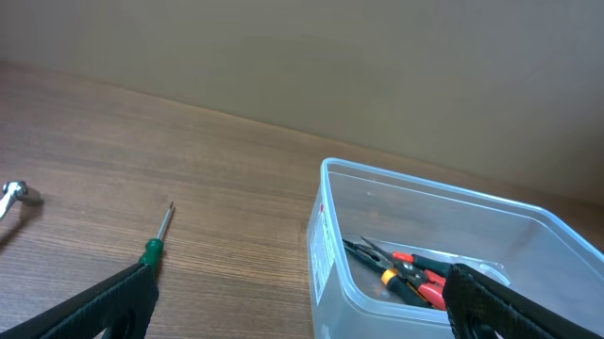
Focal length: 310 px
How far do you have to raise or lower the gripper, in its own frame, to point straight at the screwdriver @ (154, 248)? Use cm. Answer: down by 11.2cm
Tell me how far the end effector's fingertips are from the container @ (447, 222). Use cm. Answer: 34.8cm
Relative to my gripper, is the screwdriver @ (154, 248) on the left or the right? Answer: left
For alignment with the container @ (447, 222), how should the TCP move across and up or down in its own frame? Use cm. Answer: right by 18.5cm and down by 15.8cm
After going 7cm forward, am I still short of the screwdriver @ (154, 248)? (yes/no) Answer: yes
